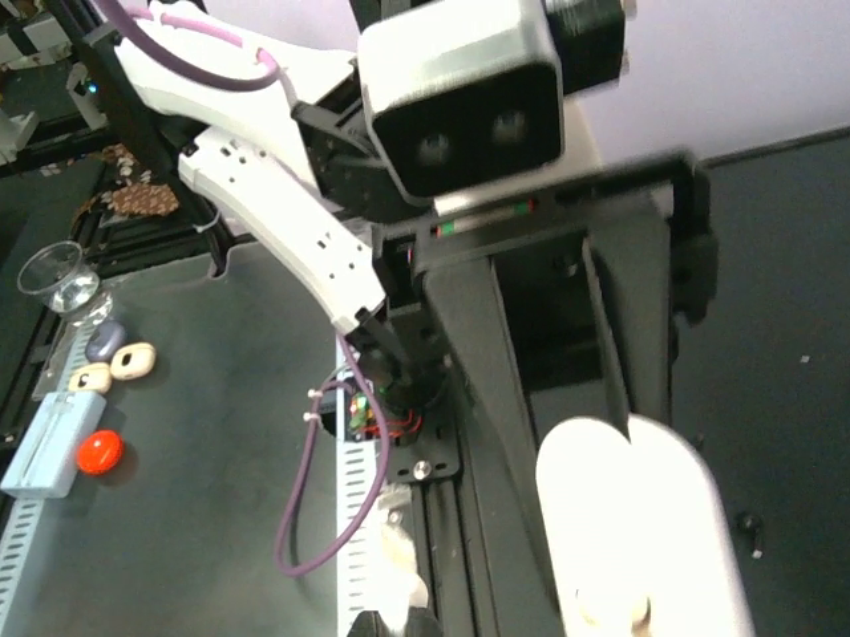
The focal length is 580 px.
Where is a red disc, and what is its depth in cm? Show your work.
Pixel: (100, 450)
Opposite edges: (82, 470), (117, 435)
Apparent span = √((117 - 82)² + (470 - 435)²) = 49 px
Actual span ≈ 5.1 cm
Distance from the camera = focal length × actual span / apparent span = 580 × 5.1 / 49 = 60.4 cm
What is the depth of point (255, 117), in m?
0.34
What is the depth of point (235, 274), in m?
0.78
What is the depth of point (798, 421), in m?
0.48
